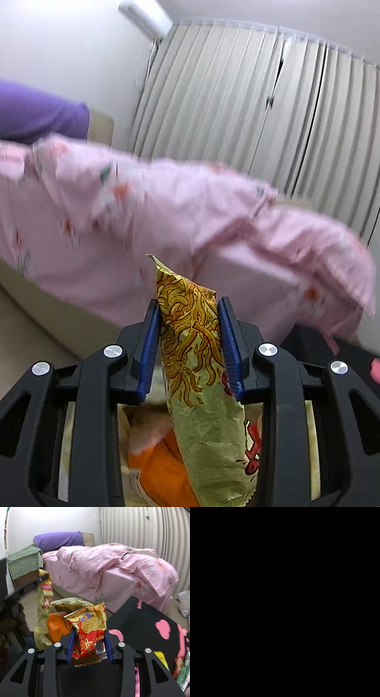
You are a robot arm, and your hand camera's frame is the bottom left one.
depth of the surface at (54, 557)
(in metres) about 1.093 m
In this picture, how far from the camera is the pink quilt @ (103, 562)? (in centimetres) about 49.8 cm
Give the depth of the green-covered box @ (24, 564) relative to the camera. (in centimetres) about 104.8 cm
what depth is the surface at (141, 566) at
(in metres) about 0.357 m
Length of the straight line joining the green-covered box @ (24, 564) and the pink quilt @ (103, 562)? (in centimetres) about 136.9 cm
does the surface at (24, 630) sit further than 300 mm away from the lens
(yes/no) no
